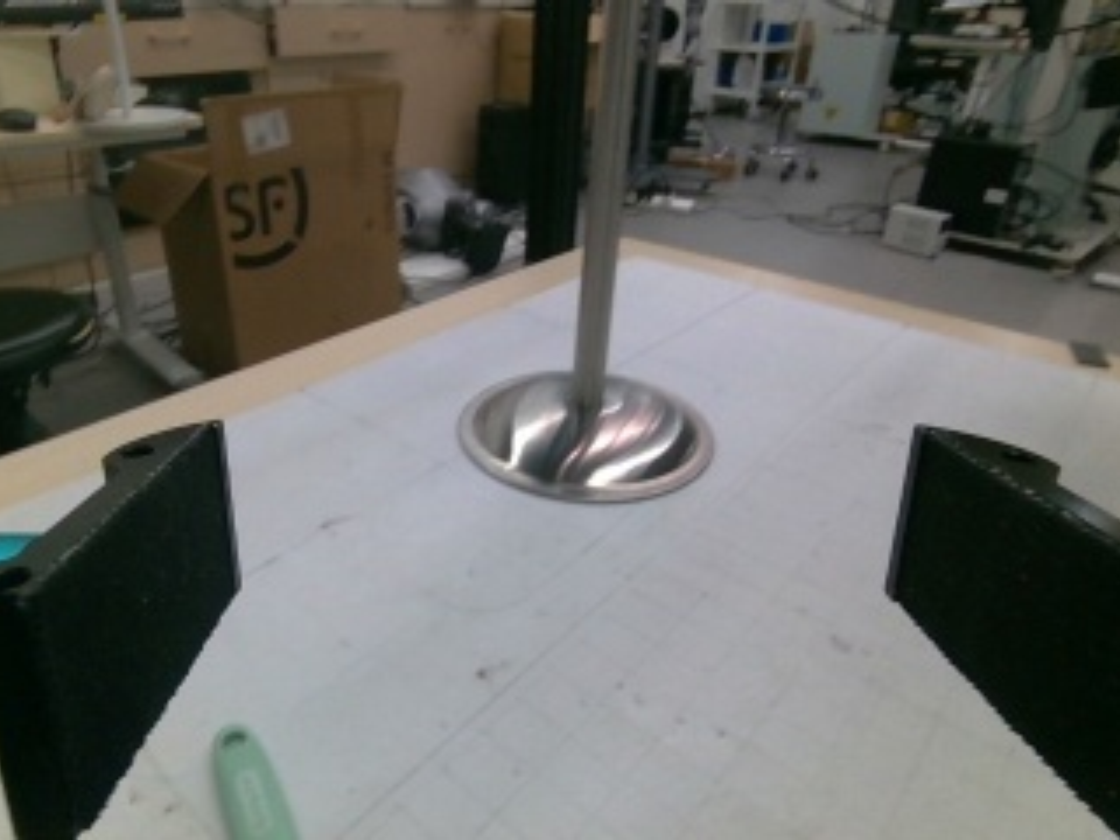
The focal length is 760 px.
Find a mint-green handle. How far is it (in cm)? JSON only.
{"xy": [253, 796], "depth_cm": 24.4}
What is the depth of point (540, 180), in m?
1.379
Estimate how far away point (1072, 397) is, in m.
0.502
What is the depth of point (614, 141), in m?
0.370
